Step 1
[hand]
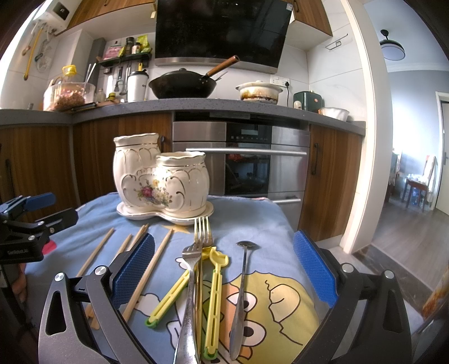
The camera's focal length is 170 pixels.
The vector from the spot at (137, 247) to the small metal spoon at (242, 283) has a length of 122 mm.
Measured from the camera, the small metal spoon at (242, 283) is 161 mm away.
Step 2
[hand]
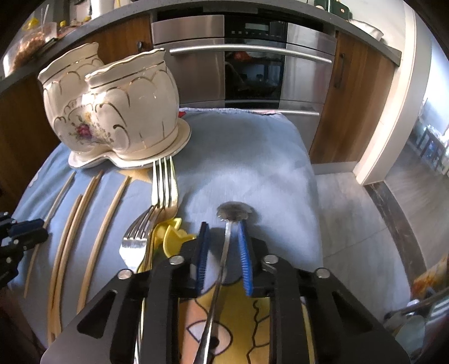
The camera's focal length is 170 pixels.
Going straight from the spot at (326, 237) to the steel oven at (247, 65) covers 742 mm.
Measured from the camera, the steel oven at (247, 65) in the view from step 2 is 426 mm away.
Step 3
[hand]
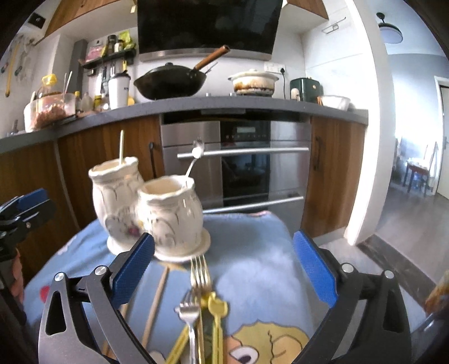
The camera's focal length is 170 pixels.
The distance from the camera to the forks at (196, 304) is 162 mm.
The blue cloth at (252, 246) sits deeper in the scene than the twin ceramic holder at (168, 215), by 69 mm.
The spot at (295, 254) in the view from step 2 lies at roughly 113 mm from the camera.
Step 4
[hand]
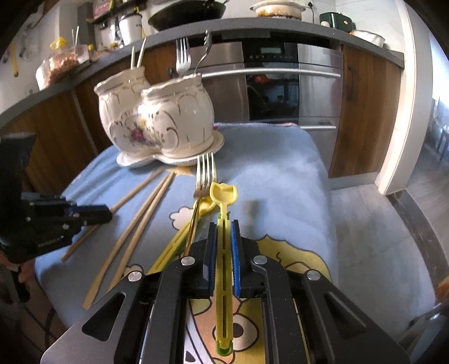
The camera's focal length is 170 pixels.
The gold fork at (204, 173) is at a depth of 201 mm.
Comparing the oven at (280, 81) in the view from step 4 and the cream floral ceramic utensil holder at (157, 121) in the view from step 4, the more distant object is the oven.
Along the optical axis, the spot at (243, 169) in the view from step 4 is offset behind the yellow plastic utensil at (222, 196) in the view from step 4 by 65 mm.
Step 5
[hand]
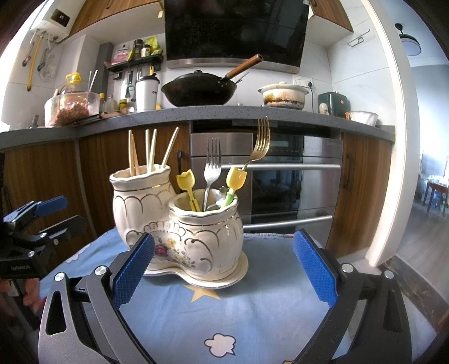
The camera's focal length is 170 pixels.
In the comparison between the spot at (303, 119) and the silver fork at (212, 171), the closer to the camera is the silver fork at (212, 171).
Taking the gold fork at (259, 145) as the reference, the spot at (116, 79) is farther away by 668 mm.
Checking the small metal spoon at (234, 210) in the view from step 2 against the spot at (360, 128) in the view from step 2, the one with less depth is the small metal spoon at (234, 210) in the view from step 2.
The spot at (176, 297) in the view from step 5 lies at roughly 184 mm from the camera.
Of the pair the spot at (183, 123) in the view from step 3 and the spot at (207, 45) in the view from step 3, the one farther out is the spot at (207, 45) in the view from step 3.
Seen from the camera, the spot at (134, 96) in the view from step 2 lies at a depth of 110 mm.
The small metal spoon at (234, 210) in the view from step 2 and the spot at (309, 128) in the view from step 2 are 643 mm apart.
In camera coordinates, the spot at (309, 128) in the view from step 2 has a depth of 624 mm.
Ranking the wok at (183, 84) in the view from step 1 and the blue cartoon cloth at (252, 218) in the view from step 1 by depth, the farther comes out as the wok.
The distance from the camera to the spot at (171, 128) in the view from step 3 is 541 mm.
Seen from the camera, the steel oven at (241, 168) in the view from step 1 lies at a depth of 691 mm.
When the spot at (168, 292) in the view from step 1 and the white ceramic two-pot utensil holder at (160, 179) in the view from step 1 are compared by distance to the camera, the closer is the spot at (168, 292) in the view from step 1.
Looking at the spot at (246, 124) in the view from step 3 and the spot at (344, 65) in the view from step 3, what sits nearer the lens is the spot at (246, 124) in the view from step 3.
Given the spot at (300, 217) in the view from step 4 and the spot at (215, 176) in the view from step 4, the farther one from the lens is the spot at (215, 176) in the view from step 4.
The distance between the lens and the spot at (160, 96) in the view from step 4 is 166 mm.
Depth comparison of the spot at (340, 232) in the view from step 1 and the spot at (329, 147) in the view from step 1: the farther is the spot at (340, 232) in the view from step 1.
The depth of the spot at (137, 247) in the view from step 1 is 87 mm.
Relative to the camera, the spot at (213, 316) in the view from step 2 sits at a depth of 87 mm.
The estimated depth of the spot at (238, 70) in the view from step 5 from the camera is 530 mm.
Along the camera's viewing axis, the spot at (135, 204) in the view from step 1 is 266 mm out.
